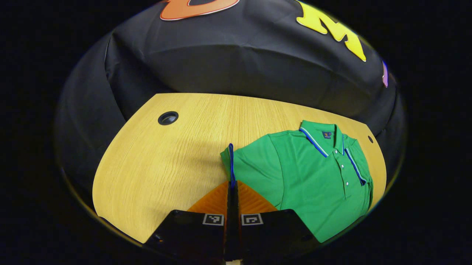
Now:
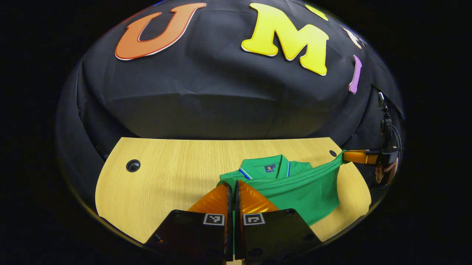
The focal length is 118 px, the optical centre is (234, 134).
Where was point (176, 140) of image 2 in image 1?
[225, 96]
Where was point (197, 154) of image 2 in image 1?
[249, 110]
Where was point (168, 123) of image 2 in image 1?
[219, 77]
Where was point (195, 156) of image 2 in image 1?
[247, 111]
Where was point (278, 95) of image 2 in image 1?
[331, 65]
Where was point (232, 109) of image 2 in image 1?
[290, 69]
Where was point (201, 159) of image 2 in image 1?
[254, 114]
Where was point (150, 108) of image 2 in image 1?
[201, 60]
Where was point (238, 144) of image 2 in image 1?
[292, 107]
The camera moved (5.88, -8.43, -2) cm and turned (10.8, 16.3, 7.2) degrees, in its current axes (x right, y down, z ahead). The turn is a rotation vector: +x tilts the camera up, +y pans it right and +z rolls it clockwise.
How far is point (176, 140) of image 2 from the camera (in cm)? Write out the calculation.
Match in image 1: (225, 96)
Lens distortion: too large to triangulate
Estimated depth ≈ 37.5 cm
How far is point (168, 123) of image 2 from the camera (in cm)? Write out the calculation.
Match in image 1: (219, 77)
Lens distortion: too large to triangulate
Estimated depth ≈ 33.9 cm
